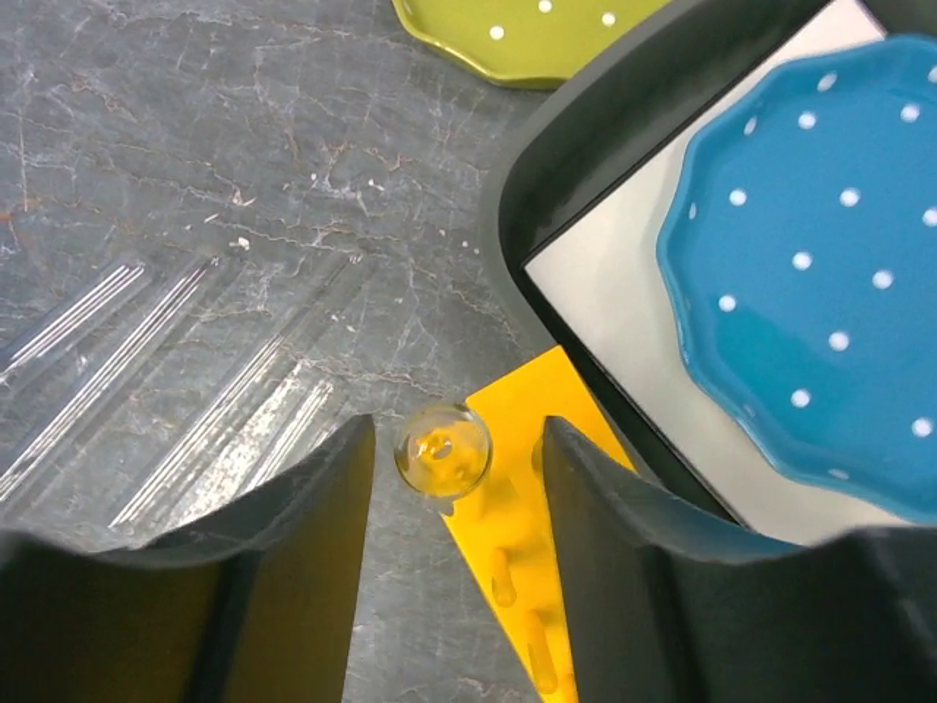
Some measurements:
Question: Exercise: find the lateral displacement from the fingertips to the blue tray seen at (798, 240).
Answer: For the blue tray: 146 millimeters to the right.

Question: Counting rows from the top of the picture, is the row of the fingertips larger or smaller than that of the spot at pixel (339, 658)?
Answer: The row number is smaller for the fingertips.

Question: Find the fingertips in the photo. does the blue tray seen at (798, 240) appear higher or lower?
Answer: In the photo, the blue tray seen at (798, 240) appears higher than the fingertips.

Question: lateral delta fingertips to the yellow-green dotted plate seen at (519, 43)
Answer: Looks like 32 millimeters to the right.

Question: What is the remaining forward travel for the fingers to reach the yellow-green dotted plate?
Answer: Roughly 242 millimeters ahead of the tips.

